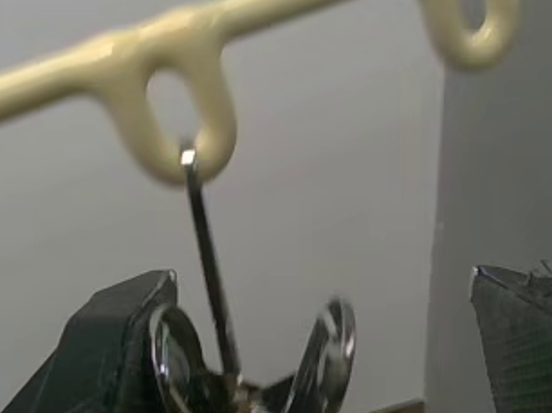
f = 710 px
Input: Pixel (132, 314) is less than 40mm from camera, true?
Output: no
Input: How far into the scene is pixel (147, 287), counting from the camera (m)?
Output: The camera is 0.091m from pixel (147, 287).
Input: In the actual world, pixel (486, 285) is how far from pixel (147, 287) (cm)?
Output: It's about 4.6cm.
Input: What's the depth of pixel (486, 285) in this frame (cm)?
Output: About 9.7cm from the camera.
